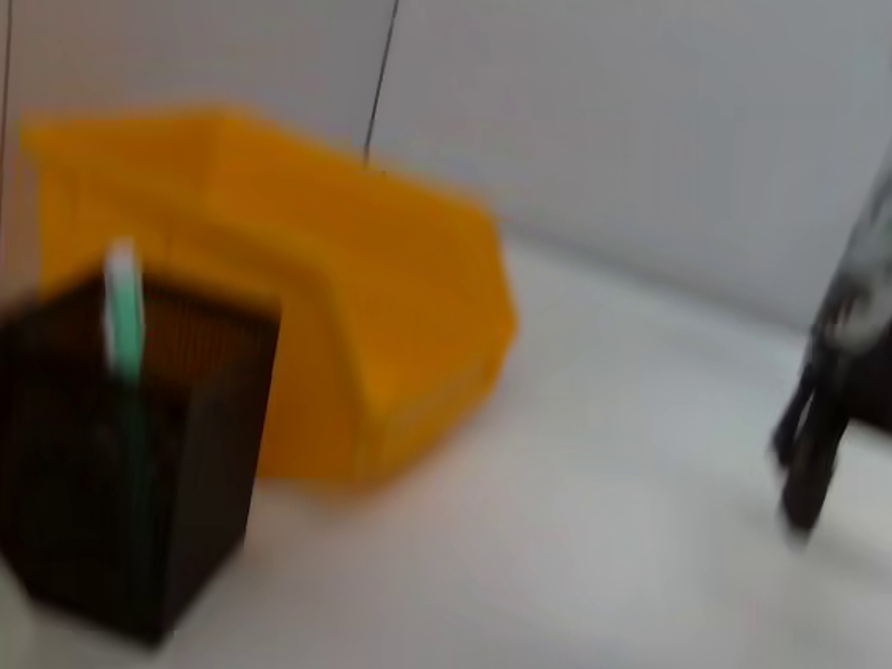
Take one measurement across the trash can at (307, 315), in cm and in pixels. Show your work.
Real size ≈ 26.1 cm
Edge pixels: (39, 209), (490, 388)
Size in pixels = √((490 - 39)² + (388 - 209)²) = 485 px
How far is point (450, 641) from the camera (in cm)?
40.1
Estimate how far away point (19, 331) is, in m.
0.338
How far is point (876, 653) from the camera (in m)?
0.454
